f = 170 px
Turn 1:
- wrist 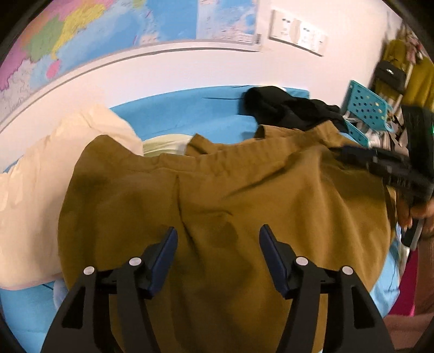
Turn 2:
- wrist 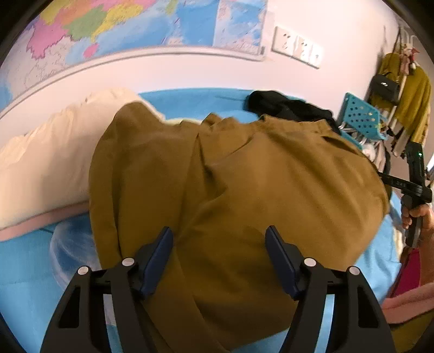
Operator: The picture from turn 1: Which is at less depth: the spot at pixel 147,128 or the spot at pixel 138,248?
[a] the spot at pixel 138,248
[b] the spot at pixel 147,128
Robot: a
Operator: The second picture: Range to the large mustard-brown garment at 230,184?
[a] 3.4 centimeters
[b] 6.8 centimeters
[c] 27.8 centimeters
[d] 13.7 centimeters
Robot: d
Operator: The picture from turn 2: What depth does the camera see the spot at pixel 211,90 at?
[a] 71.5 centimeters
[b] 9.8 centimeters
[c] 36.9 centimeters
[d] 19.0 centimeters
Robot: c
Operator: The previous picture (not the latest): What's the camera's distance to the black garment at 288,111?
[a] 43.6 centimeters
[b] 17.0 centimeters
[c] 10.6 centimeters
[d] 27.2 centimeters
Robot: d
